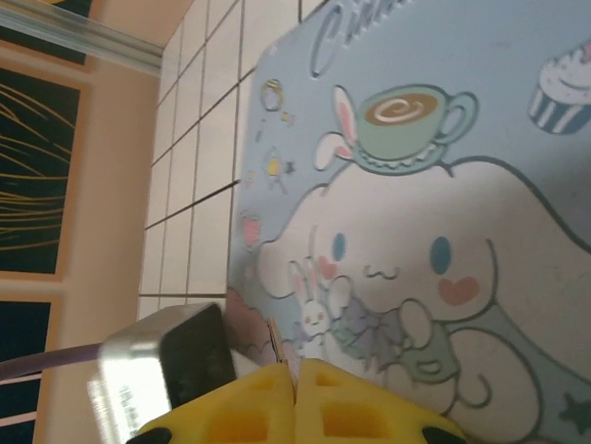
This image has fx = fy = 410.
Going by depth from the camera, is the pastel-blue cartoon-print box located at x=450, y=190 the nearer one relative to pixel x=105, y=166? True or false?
True

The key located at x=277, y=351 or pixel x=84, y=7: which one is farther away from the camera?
My answer is pixel x=84, y=7.

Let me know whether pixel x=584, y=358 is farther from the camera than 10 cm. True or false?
False

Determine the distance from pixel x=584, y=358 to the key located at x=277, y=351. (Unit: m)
Close to 0.09 m.

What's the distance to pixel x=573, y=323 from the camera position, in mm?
Its depth is about 67 mm.

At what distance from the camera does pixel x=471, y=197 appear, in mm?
Looks like 83 mm.

